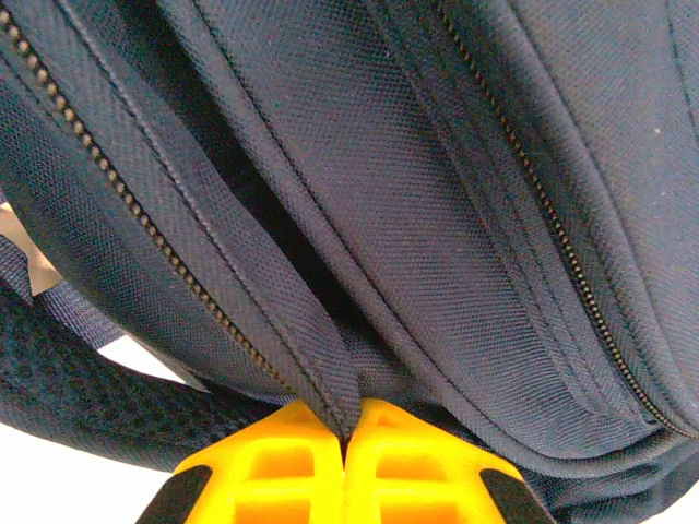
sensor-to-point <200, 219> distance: 7 cm
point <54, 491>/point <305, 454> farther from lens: point <54, 491>
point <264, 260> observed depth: 7 cm
